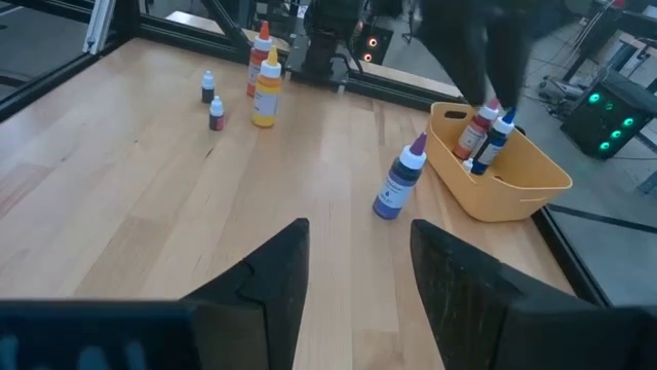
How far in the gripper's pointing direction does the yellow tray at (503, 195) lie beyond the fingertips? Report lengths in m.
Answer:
0.284 m from the fingertips.
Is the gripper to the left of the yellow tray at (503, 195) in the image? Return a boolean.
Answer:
True
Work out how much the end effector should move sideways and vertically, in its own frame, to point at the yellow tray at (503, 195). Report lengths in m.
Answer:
It's 0.206 m to the right and 0.104 m down in the gripper's frame.
